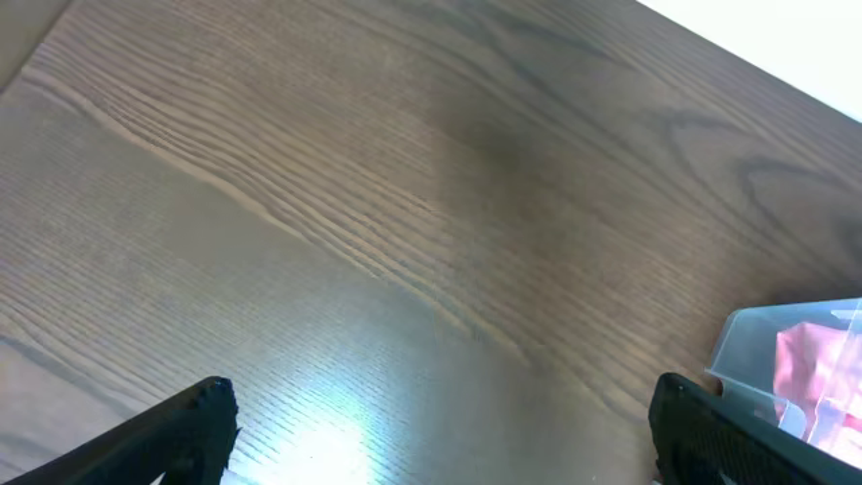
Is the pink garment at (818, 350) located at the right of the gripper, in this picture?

yes

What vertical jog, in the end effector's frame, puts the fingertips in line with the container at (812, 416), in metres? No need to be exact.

down: 0.17 m

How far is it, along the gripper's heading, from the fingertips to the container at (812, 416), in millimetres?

151 mm

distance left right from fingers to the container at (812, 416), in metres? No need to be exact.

right: 0.27 m

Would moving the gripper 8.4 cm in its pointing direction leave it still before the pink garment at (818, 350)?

yes

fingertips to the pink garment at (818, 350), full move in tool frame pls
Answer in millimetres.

right: 285 mm / down: 139 mm / forward: 181 mm

